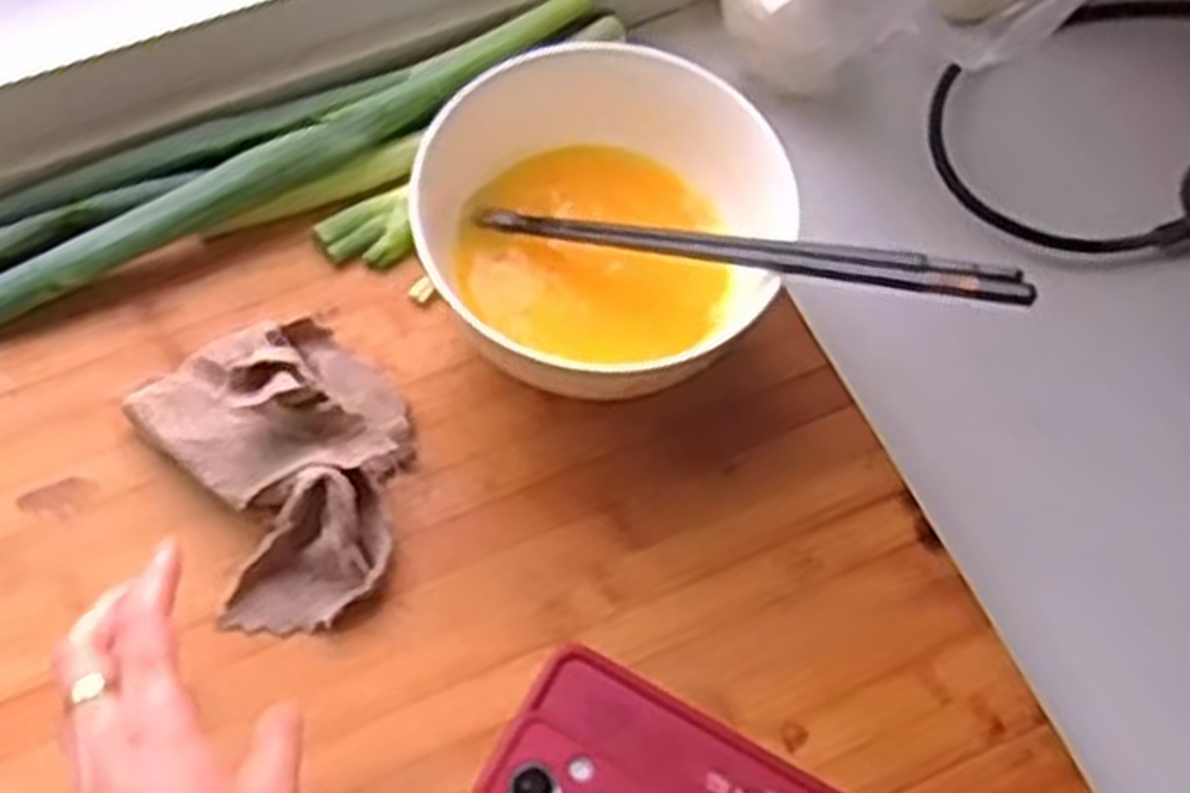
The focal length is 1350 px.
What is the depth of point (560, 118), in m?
0.529
